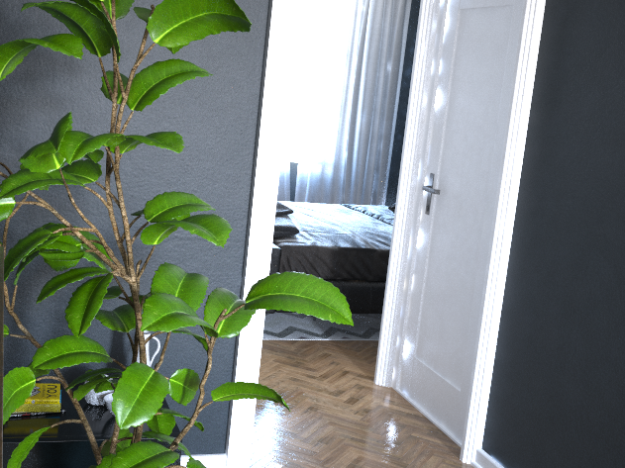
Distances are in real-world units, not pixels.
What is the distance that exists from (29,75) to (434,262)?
2.23m

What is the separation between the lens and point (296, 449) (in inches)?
150

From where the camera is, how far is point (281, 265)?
5.40 meters

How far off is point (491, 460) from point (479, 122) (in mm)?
1495

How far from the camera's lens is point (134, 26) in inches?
121

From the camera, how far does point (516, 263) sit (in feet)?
12.0

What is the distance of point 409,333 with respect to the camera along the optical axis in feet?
15.1

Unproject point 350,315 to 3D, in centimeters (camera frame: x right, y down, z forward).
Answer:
(9, 19, 210)

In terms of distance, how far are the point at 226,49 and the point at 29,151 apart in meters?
1.55

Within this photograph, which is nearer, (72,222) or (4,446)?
(4,446)

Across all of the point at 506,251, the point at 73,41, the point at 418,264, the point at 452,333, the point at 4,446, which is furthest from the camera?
the point at 418,264

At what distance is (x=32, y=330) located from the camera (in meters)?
3.16

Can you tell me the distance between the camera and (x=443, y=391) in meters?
4.24

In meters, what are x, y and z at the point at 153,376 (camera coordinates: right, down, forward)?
(-0.38, 0.34, 2.07)

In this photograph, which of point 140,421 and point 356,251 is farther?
point 356,251

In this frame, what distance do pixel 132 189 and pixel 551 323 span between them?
1672mm

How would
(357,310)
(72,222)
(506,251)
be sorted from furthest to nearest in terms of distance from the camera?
(357,310) > (506,251) > (72,222)

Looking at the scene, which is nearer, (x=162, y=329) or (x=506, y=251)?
(x=162, y=329)

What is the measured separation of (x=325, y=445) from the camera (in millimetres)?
3882

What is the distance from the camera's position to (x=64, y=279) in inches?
81.6

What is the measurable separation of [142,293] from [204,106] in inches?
28.8

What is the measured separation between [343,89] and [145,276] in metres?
5.24

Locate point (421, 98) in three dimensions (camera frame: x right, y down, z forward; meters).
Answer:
(0.56, -0.69, 4.47)
